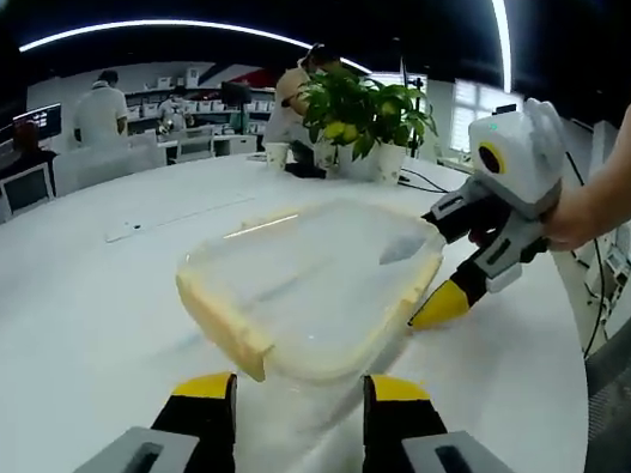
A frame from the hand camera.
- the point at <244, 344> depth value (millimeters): 93
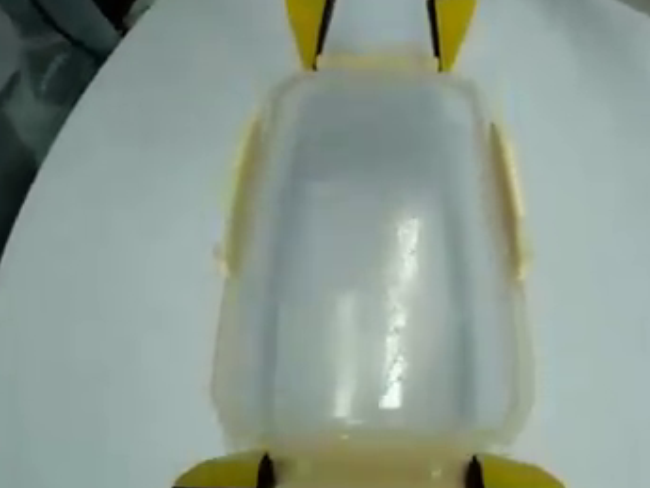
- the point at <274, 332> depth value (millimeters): 191
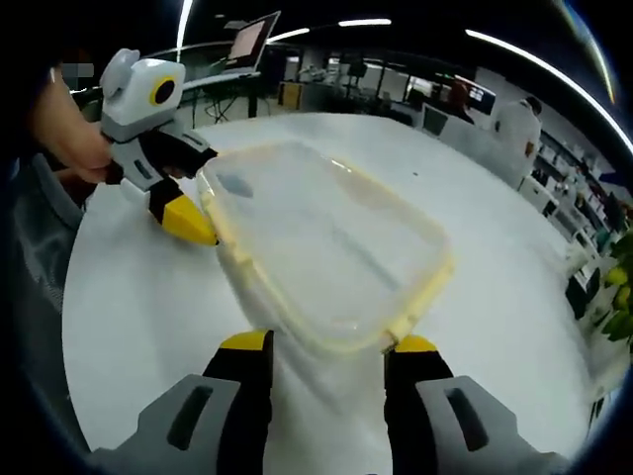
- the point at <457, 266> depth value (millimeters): 200
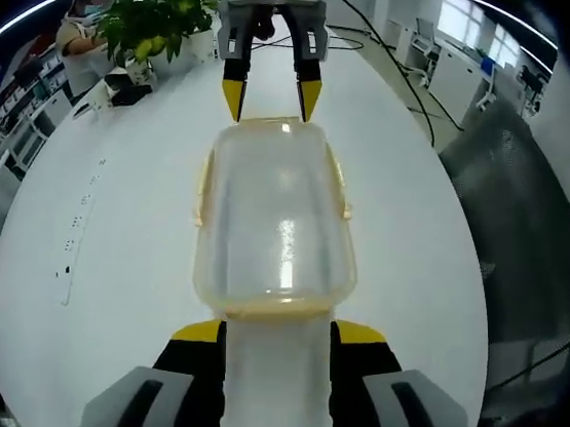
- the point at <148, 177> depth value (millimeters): 268
